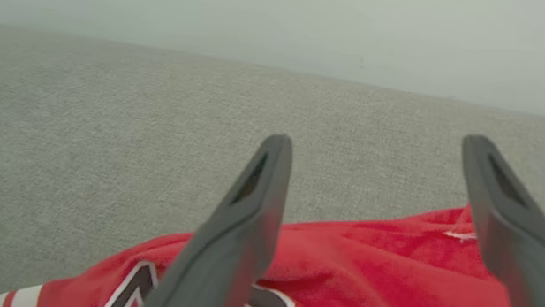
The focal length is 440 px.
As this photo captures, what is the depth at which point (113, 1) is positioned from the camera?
2.254ft

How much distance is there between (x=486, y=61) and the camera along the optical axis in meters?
0.494

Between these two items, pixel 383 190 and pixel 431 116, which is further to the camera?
pixel 431 116

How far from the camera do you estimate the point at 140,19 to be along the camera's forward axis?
26.98 inches

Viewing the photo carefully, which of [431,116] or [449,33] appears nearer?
[431,116]

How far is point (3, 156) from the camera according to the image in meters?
0.339

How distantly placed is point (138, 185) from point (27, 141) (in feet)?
0.345

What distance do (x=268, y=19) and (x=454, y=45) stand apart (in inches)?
9.96

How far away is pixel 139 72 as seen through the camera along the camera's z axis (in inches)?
17.39

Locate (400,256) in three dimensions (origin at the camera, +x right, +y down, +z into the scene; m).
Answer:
(0.064, 0.052, 0.214)

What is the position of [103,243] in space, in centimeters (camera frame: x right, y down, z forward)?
(-9.1, 4.9, 26.8)

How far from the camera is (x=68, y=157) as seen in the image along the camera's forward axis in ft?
1.086

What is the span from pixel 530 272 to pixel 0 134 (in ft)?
1.250

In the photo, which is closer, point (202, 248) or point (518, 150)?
point (202, 248)

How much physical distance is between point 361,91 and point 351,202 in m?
0.158

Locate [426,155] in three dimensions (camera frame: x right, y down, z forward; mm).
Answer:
(114, 2, 309)

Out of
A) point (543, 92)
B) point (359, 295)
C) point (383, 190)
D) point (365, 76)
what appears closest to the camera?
point (359, 295)

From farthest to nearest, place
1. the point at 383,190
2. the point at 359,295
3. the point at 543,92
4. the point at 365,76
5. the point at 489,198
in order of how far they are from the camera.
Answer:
the point at 365,76, the point at 543,92, the point at 383,190, the point at 359,295, the point at 489,198

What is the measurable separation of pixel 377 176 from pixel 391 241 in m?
0.078

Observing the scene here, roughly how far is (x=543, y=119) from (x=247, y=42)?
41.5 cm

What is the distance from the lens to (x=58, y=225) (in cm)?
28.2

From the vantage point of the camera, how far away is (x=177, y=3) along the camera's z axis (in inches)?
25.22

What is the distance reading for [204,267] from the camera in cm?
7.8
